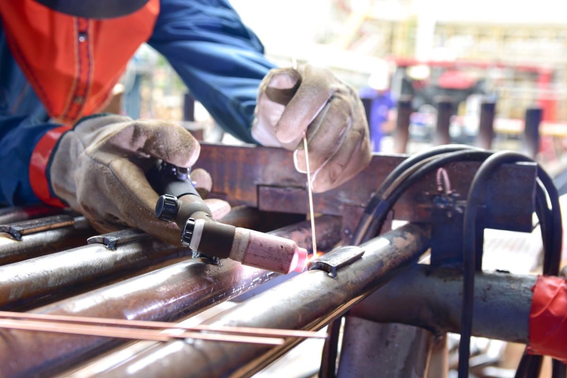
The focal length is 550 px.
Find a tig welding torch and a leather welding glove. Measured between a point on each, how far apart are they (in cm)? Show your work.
Tig welding torch: at (219, 232), depth ≈ 57.1 cm
Leather welding glove: at (119, 171), depth ≈ 70.2 cm
Offset in the image plane ≈ 15.9 cm
Depth offset = 70.2 − 57.1 = 13.1 cm
Total distance = √(offset in the image plane² + depth offset²) = √(15.9² + 13.1²) = 20.6 cm
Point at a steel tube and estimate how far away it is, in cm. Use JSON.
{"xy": [445, 302], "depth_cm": 76.0}
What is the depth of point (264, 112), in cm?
95.4
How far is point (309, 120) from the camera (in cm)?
80.8
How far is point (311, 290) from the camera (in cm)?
57.0
